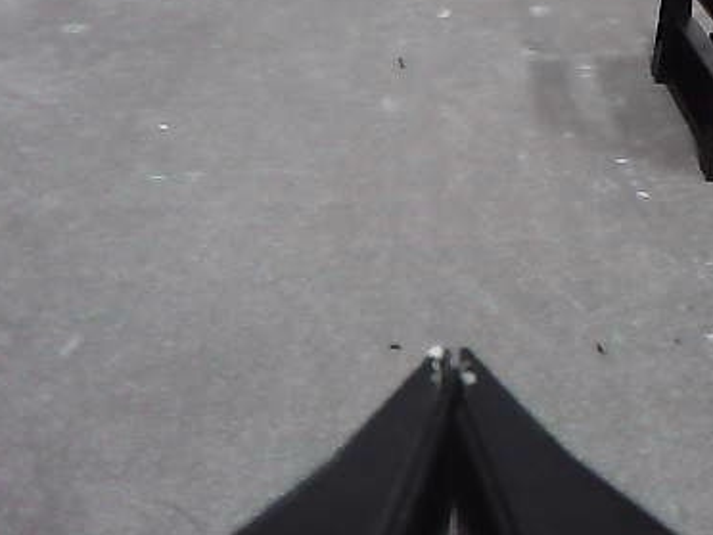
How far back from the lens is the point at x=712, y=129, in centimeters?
approximately 39.1 centimeters

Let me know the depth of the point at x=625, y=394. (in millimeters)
approximately 292 millimeters

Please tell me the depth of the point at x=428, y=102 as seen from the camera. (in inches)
approximately 18.4 inches

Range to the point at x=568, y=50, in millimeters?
approximately 515 millimeters

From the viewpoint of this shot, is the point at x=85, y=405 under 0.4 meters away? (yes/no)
yes

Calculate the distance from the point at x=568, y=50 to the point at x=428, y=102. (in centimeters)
approximately 11.1 centimeters

